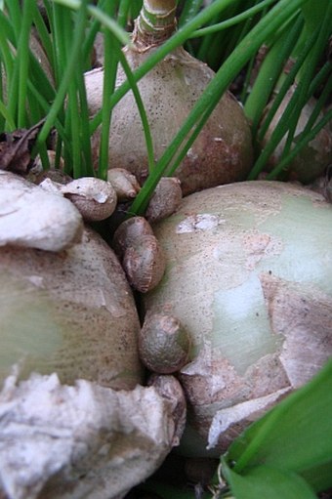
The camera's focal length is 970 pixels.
- depth at the peeling skin flake at (x=240, y=415): 31.9cm
- depth to the point at (x=316, y=413): 28.7cm
- estimated depth of the point at (x=102, y=345): 31.6cm
- line length the peeling skin flake at (x=240, y=415) to the point at (x=102, y=345): 5.1cm
- estimated 3D distance, the point at (x=316, y=413) to the point at (x=241, y=214): 9.4cm
